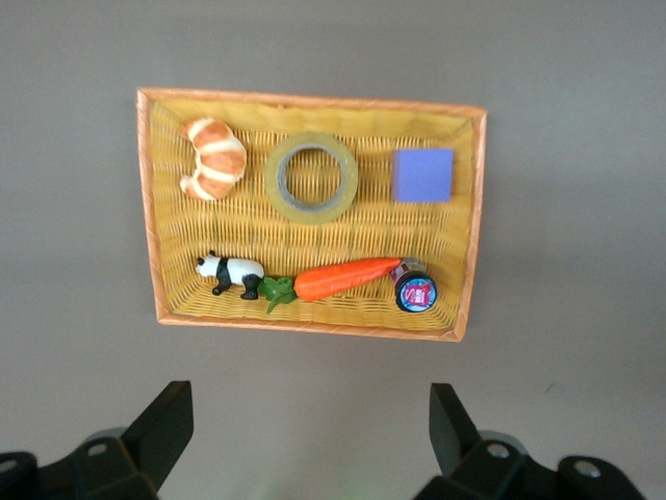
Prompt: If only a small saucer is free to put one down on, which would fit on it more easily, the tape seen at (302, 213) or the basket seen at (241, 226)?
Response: the tape

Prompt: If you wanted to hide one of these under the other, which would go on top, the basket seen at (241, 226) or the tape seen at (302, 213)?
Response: the basket

